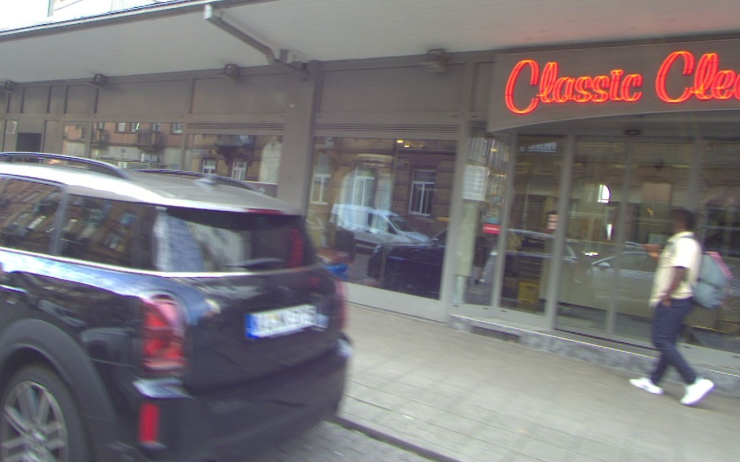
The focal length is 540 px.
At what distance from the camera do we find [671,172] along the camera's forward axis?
10.2 m

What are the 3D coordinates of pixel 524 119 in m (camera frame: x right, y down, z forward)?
(1.79, -1.26, 6.48)

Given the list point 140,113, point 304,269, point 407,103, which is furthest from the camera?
point 140,113

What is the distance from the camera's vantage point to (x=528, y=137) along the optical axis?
7524 millimetres

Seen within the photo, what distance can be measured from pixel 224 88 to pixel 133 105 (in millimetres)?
2481

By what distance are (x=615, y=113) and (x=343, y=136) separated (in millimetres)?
3495

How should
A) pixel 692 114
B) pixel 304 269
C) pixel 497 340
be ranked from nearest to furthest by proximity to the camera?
pixel 304 269
pixel 692 114
pixel 497 340

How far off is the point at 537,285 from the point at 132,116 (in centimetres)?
820

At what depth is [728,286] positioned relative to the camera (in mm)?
4925

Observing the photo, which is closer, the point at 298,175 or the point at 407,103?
the point at 407,103

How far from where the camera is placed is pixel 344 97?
784 centimetres

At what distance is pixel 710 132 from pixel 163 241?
599cm

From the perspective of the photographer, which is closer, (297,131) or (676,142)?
(676,142)

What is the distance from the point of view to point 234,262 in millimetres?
2578

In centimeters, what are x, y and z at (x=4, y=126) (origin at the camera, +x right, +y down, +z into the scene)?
(-893, -247, 1264)

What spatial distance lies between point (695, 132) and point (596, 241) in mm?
4403

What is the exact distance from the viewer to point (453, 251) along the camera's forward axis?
6967 millimetres

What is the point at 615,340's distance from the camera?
6.54 m

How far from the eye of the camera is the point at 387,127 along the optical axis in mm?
7443

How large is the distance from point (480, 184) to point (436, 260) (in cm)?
111

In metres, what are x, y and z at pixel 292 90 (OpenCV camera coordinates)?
(-1.19, -2.06, 8.16)

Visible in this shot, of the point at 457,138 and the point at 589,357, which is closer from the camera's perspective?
the point at 589,357

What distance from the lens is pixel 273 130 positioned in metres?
8.40
